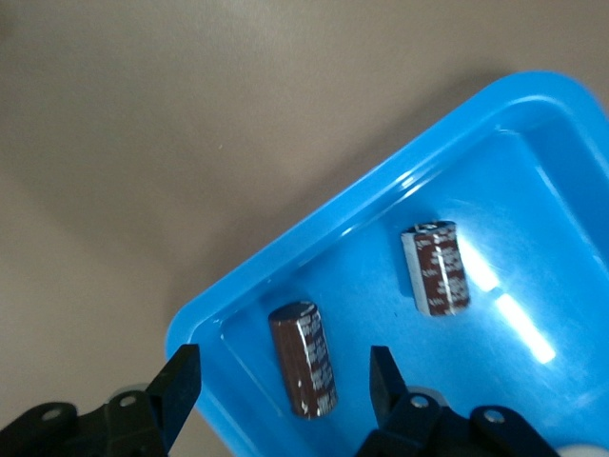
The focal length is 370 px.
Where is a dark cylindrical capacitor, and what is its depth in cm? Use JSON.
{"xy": [297, 328], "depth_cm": 20.2}
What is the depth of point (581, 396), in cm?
22.6
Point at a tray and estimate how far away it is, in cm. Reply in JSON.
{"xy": [512, 167], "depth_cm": 20.7}
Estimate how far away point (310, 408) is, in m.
0.211
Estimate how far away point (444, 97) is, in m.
0.206
